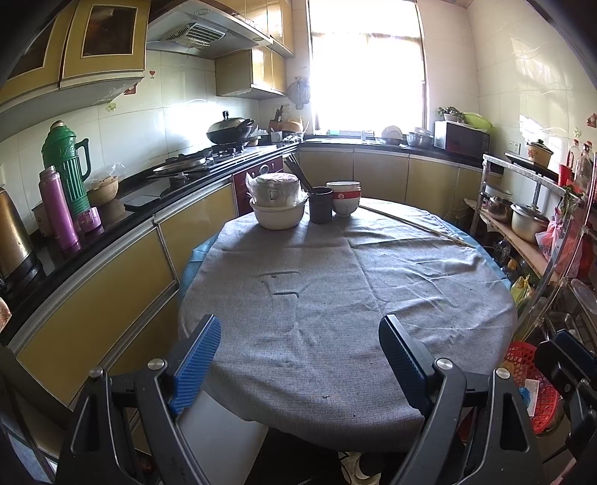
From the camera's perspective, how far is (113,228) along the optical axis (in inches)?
16.27

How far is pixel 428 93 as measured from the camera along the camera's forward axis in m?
1.515

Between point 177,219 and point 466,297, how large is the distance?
2.668 ft

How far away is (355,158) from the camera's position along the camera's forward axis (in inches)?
63.29

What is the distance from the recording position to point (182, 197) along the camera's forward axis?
64.7 centimetres

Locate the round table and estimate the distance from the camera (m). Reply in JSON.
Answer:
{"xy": [335, 298], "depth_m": 0.442}

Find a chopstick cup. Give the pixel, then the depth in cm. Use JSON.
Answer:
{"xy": [320, 205], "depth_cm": 71.0}

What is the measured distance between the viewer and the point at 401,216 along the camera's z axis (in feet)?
2.518

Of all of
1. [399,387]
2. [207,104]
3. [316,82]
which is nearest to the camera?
[399,387]

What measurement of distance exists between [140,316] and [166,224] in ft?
0.926

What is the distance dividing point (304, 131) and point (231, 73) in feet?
3.213

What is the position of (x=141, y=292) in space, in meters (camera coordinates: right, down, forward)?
(-0.435, 0.103, 0.522)

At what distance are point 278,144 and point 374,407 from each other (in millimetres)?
1927

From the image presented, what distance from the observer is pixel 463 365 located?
272mm

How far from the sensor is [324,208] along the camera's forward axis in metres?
0.715

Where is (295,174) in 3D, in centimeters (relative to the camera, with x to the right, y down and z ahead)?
(-0.9, -24.5, 65.6)

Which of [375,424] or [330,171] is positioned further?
[330,171]

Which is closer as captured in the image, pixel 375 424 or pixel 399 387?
pixel 375 424

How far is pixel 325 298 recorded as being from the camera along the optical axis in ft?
1.453
